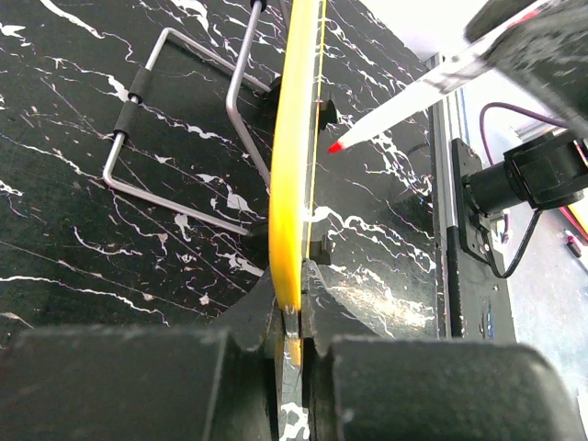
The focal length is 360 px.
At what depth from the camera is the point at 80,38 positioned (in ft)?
0.800

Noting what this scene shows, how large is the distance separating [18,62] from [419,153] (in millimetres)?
428

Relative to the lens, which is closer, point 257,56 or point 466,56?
point 466,56

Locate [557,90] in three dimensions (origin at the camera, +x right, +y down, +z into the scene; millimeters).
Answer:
(81, -41, 110)

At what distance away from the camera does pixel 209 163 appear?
273 millimetres

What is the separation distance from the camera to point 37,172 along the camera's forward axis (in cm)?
20.1

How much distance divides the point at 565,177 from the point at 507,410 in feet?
1.573

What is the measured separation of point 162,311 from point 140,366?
201 mm

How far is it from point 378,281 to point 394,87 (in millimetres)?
300

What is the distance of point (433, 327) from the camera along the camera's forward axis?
37.2cm

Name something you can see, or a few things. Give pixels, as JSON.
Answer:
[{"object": "wire stand", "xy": [132, 102]}]

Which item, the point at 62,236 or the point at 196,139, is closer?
the point at 62,236

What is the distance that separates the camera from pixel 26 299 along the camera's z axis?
0.587 feet

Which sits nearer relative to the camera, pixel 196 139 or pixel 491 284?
pixel 196 139

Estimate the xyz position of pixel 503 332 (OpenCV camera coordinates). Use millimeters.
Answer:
(263, 137, 448)

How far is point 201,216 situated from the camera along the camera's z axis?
0.254 metres

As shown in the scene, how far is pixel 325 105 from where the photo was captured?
342 millimetres

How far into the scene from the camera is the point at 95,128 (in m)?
0.229
